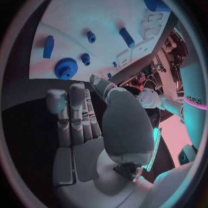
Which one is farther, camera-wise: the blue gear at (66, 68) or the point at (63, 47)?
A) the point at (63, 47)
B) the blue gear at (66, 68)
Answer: B) the blue gear at (66, 68)
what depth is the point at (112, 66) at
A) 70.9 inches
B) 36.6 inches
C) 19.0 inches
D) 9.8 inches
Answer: D) 9.8 inches
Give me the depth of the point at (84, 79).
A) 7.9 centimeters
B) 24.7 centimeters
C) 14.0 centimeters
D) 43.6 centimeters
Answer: B) 24.7 centimeters
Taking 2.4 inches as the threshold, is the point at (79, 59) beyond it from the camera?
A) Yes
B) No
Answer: A) Yes
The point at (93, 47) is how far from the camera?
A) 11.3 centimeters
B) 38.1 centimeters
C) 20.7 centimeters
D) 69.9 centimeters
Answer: A) 11.3 centimeters
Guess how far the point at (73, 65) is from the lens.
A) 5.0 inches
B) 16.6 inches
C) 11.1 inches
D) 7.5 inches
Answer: A) 5.0 inches
